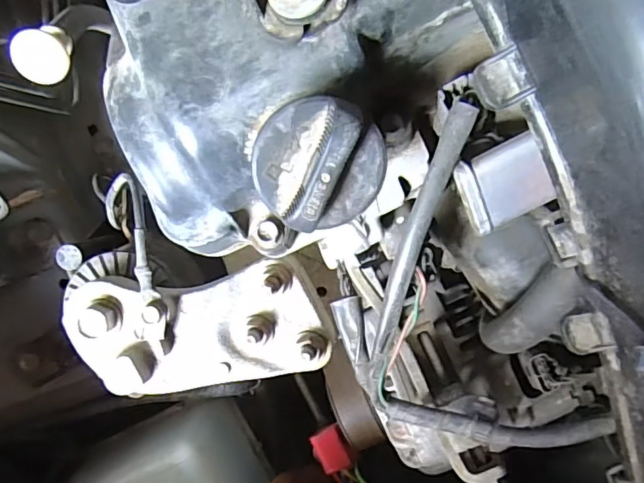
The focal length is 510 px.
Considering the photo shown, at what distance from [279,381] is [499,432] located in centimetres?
23.2

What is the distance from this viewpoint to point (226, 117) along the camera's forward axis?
194 mm

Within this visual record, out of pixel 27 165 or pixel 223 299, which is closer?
pixel 223 299

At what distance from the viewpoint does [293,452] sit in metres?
0.43

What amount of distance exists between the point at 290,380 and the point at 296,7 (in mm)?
326

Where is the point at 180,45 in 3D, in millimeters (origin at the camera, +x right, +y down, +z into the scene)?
(-54, -75, 196)

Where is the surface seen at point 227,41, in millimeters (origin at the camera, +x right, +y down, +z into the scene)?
(-35, -75, 193)

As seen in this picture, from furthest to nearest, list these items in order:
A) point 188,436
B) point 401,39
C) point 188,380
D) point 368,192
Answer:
point 188,436
point 188,380
point 401,39
point 368,192

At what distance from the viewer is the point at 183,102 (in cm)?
19.2

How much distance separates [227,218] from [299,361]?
4.08 inches

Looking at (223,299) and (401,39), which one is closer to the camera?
(401,39)

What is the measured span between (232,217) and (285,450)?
0.898ft

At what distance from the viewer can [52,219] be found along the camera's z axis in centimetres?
38.5

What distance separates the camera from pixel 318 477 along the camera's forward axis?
373 mm

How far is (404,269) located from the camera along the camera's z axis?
21.5cm

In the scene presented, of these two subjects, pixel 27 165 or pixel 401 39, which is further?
pixel 27 165

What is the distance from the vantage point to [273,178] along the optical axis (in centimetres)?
18.0

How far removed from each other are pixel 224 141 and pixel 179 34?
0.04 m

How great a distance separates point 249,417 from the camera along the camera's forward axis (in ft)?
1.34

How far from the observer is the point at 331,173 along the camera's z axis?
168 mm

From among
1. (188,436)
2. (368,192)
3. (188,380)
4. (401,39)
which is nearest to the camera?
(368,192)

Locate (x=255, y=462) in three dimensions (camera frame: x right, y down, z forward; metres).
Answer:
(-0.052, 0.171, 0.397)

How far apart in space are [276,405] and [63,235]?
213 mm
